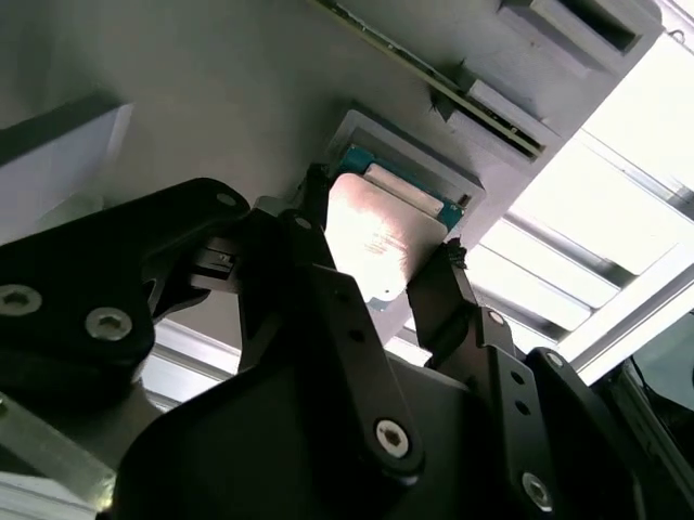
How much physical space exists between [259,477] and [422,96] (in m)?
0.130

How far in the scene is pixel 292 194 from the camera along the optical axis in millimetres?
171

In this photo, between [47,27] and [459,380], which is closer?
[459,380]

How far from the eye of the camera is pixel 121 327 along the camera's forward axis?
0.065 meters

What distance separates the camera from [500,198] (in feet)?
0.547

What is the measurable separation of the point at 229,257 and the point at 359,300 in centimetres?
3.5

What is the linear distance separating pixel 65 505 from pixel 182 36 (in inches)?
14.20

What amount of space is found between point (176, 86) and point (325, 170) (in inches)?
2.43

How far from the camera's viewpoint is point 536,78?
14.3 cm

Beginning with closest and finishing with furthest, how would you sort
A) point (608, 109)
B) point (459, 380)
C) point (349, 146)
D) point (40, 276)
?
point (40, 276) < point (459, 380) < point (349, 146) < point (608, 109)

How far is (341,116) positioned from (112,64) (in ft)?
0.266

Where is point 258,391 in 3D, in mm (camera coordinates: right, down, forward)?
(-14, 21, 69)

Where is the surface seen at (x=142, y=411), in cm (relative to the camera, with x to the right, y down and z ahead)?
(-3.1, 2.3, 6.5)

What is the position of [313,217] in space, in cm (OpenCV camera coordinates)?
(-0.9, -1.1, 11.8)

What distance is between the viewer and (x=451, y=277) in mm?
136

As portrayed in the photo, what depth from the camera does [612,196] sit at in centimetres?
17.3

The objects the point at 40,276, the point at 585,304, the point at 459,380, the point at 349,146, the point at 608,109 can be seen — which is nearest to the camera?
the point at 40,276

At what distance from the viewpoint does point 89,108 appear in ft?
0.470

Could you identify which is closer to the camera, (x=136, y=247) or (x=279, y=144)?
(x=136, y=247)

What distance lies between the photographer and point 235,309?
205 millimetres

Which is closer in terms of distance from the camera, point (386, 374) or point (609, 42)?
point (386, 374)

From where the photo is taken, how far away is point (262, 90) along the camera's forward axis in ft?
0.492

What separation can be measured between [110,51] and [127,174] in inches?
1.78
